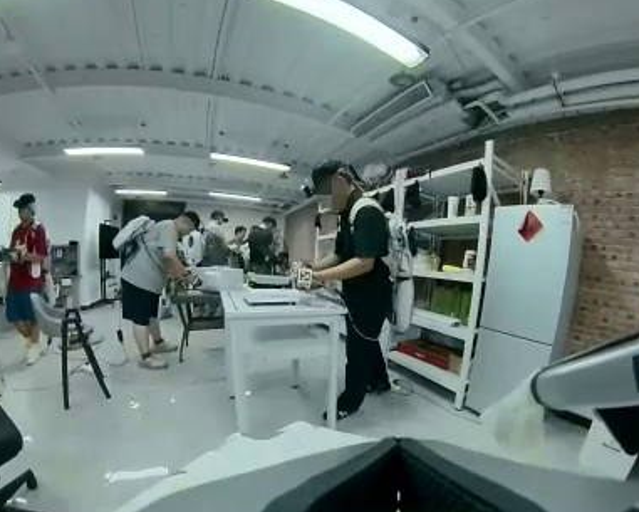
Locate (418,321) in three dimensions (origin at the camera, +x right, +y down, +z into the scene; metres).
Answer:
(0.830, 0.545, 1.978)

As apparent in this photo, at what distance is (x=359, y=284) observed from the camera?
1440mm

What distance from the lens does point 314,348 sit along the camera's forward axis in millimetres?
1302

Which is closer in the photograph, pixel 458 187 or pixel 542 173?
pixel 542 173

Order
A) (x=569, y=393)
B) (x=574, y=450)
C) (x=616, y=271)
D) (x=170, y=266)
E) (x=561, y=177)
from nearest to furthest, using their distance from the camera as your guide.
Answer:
1. (x=569, y=393)
2. (x=574, y=450)
3. (x=616, y=271)
4. (x=561, y=177)
5. (x=170, y=266)

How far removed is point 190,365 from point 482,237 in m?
2.831

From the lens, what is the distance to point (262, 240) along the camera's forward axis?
3.954 metres

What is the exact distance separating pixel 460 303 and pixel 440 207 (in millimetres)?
1214

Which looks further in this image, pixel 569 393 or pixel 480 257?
pixel 480 257

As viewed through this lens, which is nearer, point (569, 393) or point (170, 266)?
point (569, 393)

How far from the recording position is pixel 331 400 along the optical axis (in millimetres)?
1300

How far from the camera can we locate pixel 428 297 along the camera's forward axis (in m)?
2.198

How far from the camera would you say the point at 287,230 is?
6.429m

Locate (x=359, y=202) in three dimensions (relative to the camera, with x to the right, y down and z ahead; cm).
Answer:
(21.3, -30.0, 141.0)

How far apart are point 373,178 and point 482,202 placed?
1600 mm

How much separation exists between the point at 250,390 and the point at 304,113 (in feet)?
9.712

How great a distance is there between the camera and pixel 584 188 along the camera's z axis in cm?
128.5

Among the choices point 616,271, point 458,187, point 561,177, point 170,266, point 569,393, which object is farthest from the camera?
point 170,266

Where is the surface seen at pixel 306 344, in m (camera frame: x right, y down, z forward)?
(-0.085, 0.474, 1.329)

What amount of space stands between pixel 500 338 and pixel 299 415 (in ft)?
4.886

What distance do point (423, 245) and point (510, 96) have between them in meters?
1.733

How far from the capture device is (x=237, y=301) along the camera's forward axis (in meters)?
1.383

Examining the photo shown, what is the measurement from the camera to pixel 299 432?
15.49 inches
